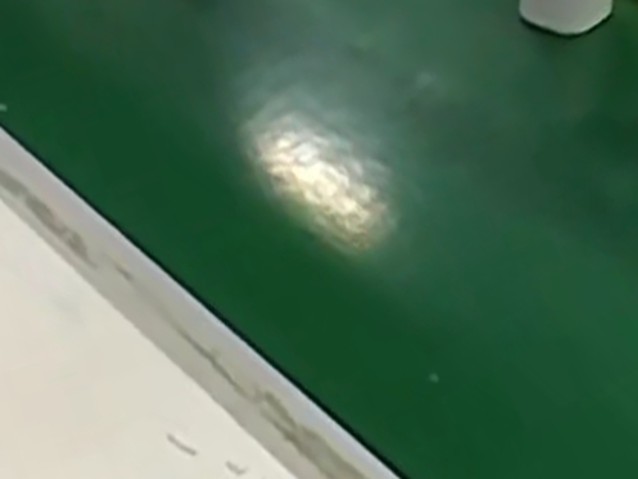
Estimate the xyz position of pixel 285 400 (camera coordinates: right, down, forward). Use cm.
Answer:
(-1.7, 7.8, 59.0)

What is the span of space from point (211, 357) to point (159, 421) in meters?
0.063

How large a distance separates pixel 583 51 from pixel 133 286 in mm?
379

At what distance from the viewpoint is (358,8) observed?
1.169 m

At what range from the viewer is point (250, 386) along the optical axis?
1.970 feet

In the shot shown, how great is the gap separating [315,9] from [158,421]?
2.486 feet

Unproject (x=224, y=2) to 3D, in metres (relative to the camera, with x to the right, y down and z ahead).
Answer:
(-0.120, -0.300, 1.516)

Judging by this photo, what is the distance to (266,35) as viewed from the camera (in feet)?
4.758

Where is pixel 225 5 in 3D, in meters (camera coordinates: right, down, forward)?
(-0.119, -0.297, 1.521)

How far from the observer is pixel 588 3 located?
82.0 cm

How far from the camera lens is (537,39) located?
84.4 cm

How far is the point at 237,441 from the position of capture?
22.06 inches

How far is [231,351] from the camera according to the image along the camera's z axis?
621 millimetres

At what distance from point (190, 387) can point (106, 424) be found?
4.7 centimetres

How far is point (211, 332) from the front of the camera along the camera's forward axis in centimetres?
63.2

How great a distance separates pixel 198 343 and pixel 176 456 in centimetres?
8.6

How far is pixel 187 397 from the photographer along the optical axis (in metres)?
0.593

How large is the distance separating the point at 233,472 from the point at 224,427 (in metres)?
0.031
